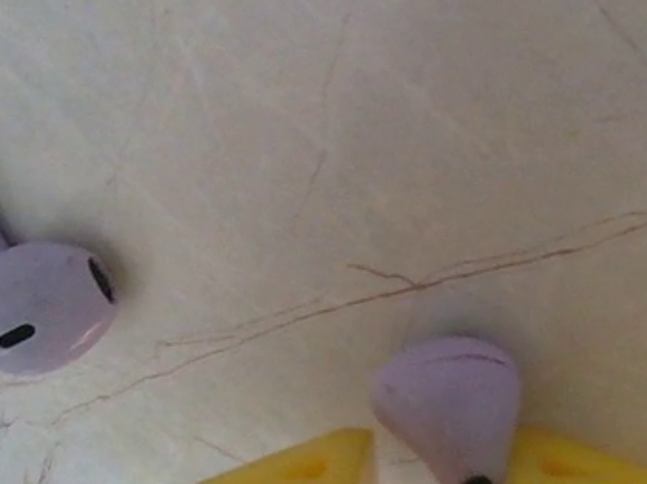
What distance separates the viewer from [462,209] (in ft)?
0.24

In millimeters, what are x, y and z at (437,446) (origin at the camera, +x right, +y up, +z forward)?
(12, -22, 82)

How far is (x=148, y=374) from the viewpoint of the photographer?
106 millimetres

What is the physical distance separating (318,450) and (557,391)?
27mm

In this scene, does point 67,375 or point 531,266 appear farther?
point 67,375

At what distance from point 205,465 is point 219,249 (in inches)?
1.56

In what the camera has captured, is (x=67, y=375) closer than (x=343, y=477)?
No

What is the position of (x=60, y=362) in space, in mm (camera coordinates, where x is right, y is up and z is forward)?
(-31, -14, 95)

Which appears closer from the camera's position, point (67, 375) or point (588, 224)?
point (588, 224)

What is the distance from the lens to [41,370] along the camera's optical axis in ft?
0.31

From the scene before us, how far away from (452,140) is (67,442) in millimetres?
82

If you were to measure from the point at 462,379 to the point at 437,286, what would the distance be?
0.034 ft

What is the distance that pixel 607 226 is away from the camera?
0.07 meters

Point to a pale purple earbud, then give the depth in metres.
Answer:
(448, 416), 0.081 metres

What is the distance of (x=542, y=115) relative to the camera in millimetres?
66

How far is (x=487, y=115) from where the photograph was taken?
68 millimetres

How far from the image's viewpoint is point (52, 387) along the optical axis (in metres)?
0.12

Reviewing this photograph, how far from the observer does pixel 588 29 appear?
60 millimetres
